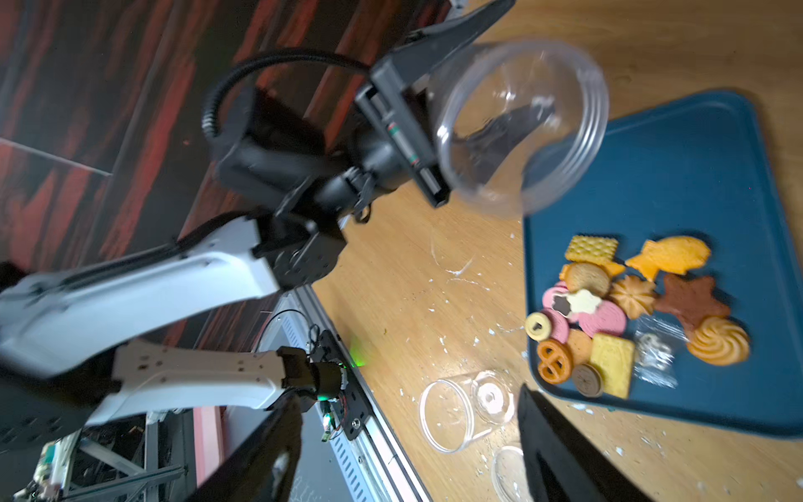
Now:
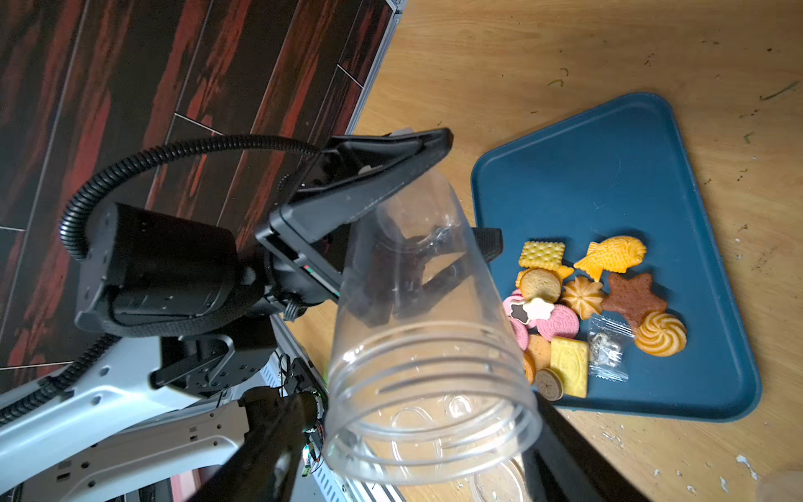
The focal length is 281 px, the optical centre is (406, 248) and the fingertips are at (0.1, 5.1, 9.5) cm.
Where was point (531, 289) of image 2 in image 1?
[577, 281]
